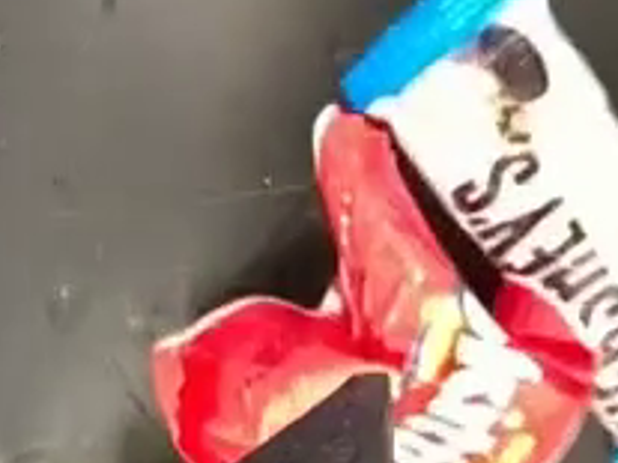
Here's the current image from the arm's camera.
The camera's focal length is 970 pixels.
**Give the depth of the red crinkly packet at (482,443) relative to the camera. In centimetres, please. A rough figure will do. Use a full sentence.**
In this image, the depth of the red crinkly packet at (482,443) is roughly 14 centimetres.

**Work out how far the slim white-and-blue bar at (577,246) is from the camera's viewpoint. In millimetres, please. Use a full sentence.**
Seen from the camera, the slim white-and-blue bar at (577,246) lies at a depth of 149 millimetres.

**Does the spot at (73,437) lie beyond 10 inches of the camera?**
nope

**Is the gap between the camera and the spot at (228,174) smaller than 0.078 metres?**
nope

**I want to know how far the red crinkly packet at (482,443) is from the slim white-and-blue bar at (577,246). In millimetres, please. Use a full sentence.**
The real-world distance between the red crinkly packet at (482,443) and the slim white-and-blue bar at (577,246) is approximately 35 millimetres.

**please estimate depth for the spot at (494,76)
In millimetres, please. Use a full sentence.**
The range from the camera to the spot at (494,76) is 142 millimetres.

